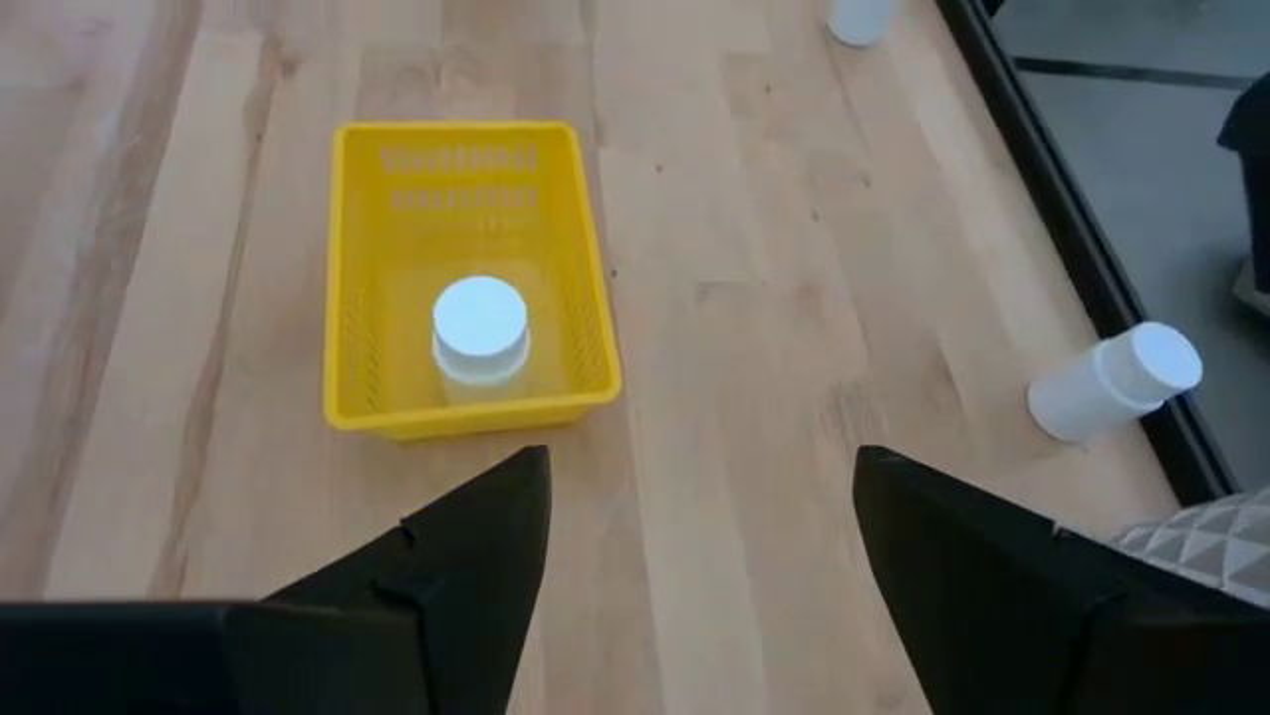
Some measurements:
Width of the white cap at (1153, 364) greater than 0.73 inches? Answer: yes
Next, the distance between the white cap at (1153, 364) and the basket at (461, 205). Measure in inches. Answer: 13.7 inches
Can you tell how far the white cap at (1153, 364) is from the camera? Measure in inches. Answer: 11.8 inches
Estimate depth: the basket. Measure in inches. Answer: 13.2 inches
